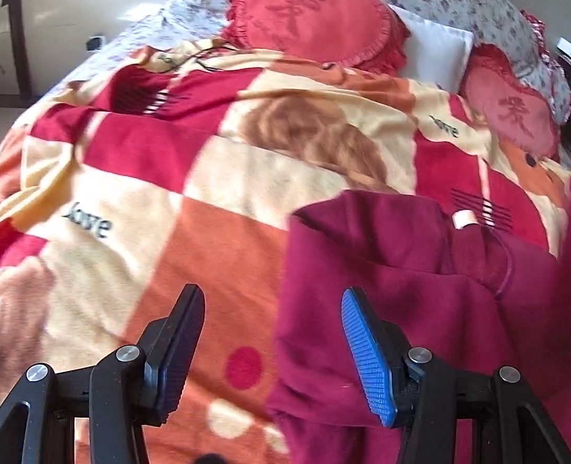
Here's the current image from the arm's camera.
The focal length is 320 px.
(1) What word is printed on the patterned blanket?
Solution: The word "Love" is printed on it in dark letters.
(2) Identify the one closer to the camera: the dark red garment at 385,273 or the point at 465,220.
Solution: dark red garment
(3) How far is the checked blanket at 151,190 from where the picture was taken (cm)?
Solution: 26.3
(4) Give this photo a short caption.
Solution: Gripper over dark red clothing on a bed
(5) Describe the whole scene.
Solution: A dark red piece of clothing lies on a patterned blanket in cream, orange and red. Red and white pillows rest at the far end. Black gripper fingers, one with a blue inner face, reach in from the bottom of the view.
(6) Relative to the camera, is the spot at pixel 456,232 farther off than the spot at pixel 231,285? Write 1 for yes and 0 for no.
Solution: 1
